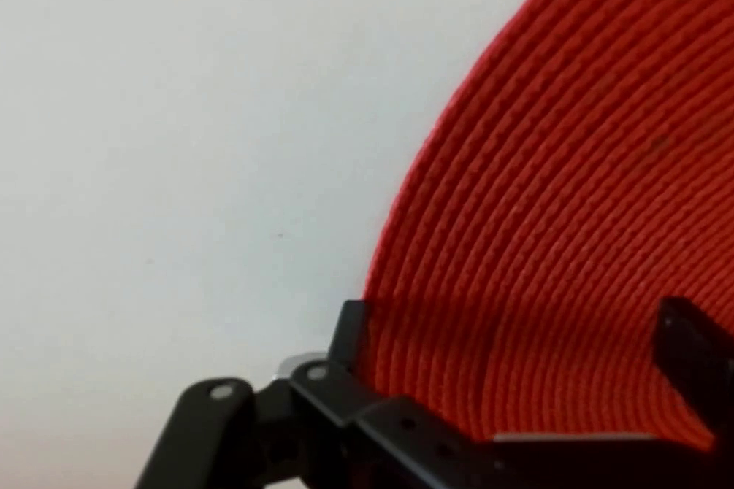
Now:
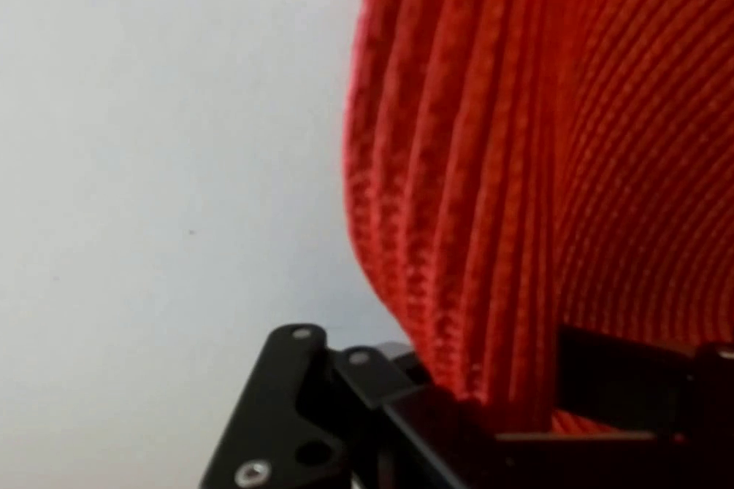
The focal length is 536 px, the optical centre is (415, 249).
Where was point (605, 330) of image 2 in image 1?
moved
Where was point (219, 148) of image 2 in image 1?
[328, 171]
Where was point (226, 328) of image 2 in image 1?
[290, 324]
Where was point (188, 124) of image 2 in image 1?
[308, 148]
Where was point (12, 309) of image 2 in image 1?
[104, 288]
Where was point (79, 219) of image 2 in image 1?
[190, 215]
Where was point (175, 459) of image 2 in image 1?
hidden
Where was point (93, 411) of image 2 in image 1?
[148, 387]
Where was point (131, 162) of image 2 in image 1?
[250, 173]
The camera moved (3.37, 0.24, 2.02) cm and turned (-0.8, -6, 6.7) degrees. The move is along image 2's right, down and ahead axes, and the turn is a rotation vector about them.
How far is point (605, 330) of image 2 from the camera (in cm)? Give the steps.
In image 1: it moved, so can't triangulate
Depth by eye ≈ 14.7 cm
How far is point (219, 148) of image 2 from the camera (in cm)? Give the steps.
In image 1: (328, 171)
Lens distortion: small
Corrected for the turn = (328, 171) rotated by (0.8, 6, -6.7) degrees = (376, 172)
Disparity in x = 376 - 219 = 157 px
Pixels from centre = 376 - 415 = -39 px
Depth = (focal length × move right - pixels from centre × move ahead) / disparity = (536 × 3.37 - (-39) × 2.02) / 157 = (1806.32 - (-78.78)) / 157 = 1885.1 / 157 = 12.0 cm
